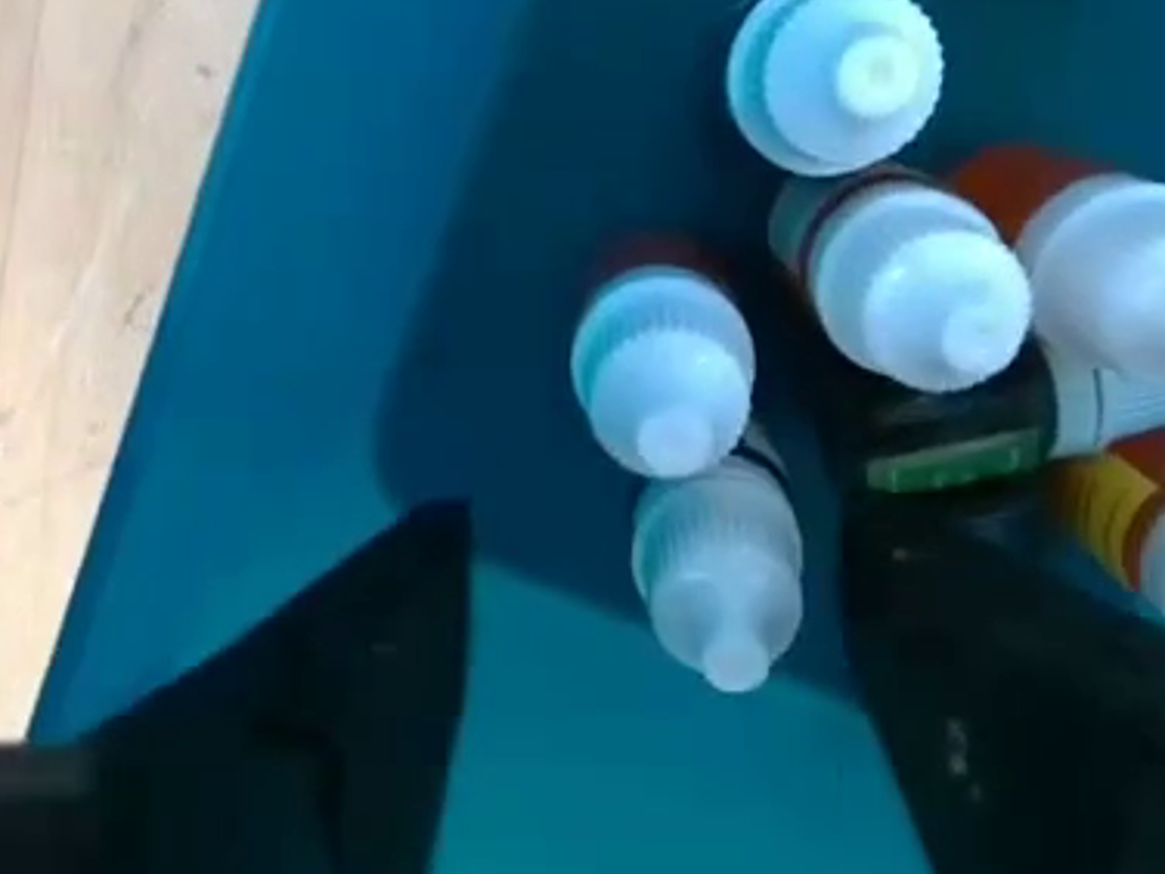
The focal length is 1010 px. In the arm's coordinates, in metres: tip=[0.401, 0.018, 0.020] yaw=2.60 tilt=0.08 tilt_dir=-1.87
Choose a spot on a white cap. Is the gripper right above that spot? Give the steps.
White cap: pixel (717, 571)
Going straight down, the gripper lands at: (646, 516)
Offset right in the image ~ 0.005 m
Offset up in the image ~ 0.002 m
Image right, in the arm's axes = (cos(yaw), sin(yaw)) = (cos(2.60), sin(2.60)) = (-0.857, 0.516)
Image up, in the arm's axes = (-sin(yaw), cos(yaw)) = (-0.516, -0.857)
Move = offset right * image right + offset up * image up = 0.005 * (-0.857, 0.516) + 0.002 * (-0.516, -0.857) = (-0.005, 0.001) m
Target = tip + move = (0.401, 0.018) + (-0.005, 0.001) = (0.396, 0.019) m
Distance to move = sqrt((-0.005)**2 + 0.001**2) = 0.005 m
Lined up (within 0.02 m)? 0.005 < 0.02, so yes
